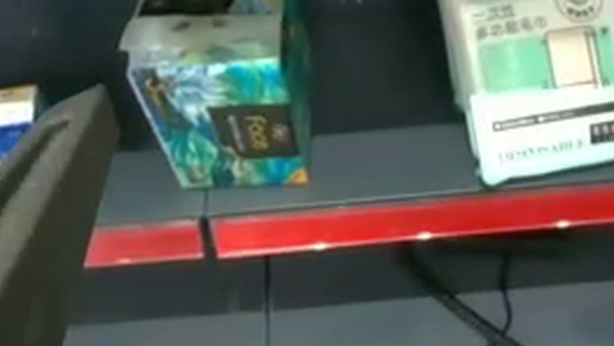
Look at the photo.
The surface at [573, 139] — depth? Reply in plain English. Answer: From where the picture was taken, the surface at [573, 139] is about 724 mm away.
Ranking the surface at [503, 111] and the surface at [591, 248] by distance from the camera, which comes out farther? Reply in plain English. Answer: Measured from the camera, the farther of the surface at [503, 111] and the surface at [591, 248] is the surface at [591, 248].
Range to the surface at [458, 61]? Reply in plain English. Answer: The camera is separated from the surface at [458, 61] by 750 mm.
Guess how far the surface at [178, 314] is from the lens. Reply in plain English. Answer: The range from the camera to the surface at [178, 314] is 1136 mm.
How do the surface at [197, 104] and the surface at [400, 111] compare, which is closer to the camera? Reply in plain English. Answer: Of the surface at [197, 104] and the surface at [400, 111], the lower depth value goes to the surface at [197, 104].
From the surface at [178, 314], how far is the surface at [591, 248]? Reply in plain English. Answer: The distance from the surface at [178, 314] to the surface at [591, 248] is 616 mm.
